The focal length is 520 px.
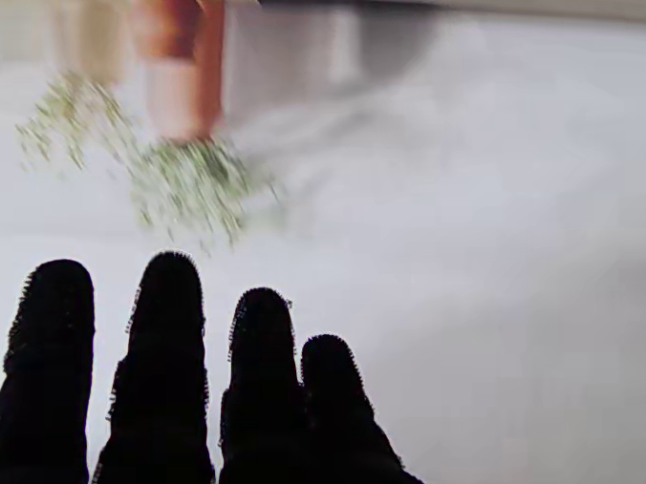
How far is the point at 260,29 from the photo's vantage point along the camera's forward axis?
56.7cm

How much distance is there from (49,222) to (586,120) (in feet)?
2.04

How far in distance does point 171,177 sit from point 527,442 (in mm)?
520

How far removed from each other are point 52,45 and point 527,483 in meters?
0.75

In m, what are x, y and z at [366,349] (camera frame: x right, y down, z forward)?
(0.049, 0.127, 0.629)

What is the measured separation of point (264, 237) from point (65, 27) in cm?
32.4

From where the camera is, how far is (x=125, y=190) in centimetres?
58.5

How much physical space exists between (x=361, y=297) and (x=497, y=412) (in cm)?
20.9

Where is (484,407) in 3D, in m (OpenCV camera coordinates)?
(0.187, 0.193, 0.639)

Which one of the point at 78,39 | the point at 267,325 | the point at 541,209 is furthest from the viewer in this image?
the point at 541,209

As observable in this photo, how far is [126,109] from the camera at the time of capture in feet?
1.86

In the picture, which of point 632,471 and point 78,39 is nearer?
point 78,39

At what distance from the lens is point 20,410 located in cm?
9.2

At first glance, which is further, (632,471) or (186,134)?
(632,471)

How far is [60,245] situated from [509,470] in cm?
59.4

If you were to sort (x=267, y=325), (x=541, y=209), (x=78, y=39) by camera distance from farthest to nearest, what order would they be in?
1. (x=541, y=209)
2. (x=78, y=39)
3. (x=267, y=325)

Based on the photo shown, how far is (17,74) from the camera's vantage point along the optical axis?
553mm

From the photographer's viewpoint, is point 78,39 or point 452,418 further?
point 452,418

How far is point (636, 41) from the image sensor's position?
0.60 meters

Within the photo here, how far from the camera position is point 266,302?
12.7 centimetres

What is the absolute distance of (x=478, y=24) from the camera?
1.909 ft

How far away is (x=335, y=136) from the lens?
59.3 centimetres

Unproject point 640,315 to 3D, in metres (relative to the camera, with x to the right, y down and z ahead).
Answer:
(0.360, 0.083, 0.636)
